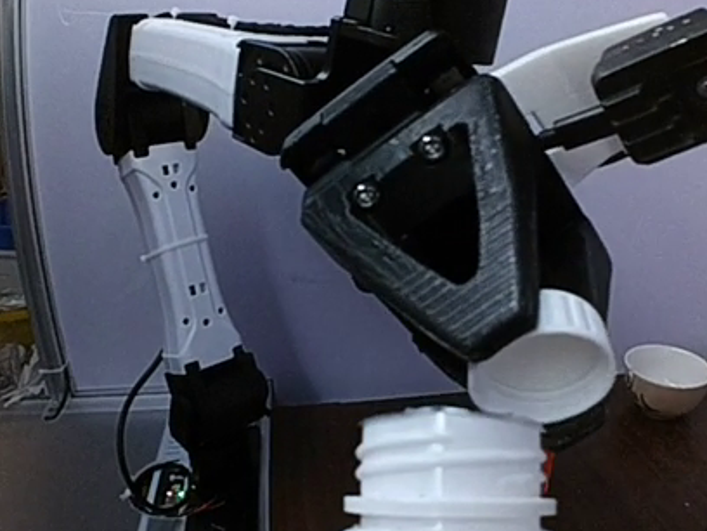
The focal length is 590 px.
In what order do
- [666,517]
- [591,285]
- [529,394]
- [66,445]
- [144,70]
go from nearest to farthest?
[529,394], [591,285], [144,70], [666,517], [66,445]

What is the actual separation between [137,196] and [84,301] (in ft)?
0.981

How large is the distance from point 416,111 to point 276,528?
1.496ft

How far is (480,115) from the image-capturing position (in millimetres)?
138

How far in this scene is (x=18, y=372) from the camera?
76.2cm

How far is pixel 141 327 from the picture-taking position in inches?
28.57

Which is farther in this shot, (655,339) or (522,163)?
(655,339)

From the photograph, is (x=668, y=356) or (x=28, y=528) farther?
(x=668, y=356)

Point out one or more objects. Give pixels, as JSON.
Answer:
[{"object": "small bowl", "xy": [666, 379]}]

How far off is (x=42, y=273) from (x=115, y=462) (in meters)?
0.256

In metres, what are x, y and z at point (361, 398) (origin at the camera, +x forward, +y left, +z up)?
(0.779, -0.009, -0.178)

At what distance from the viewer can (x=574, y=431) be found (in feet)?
0.382

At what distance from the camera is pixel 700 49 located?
136 millimetres

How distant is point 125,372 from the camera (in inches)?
29.11

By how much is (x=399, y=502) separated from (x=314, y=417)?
0.644 metres

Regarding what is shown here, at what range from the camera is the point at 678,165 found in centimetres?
74.1

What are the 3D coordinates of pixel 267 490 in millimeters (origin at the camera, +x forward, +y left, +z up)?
(562, 91, -223)

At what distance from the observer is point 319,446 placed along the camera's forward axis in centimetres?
63.3
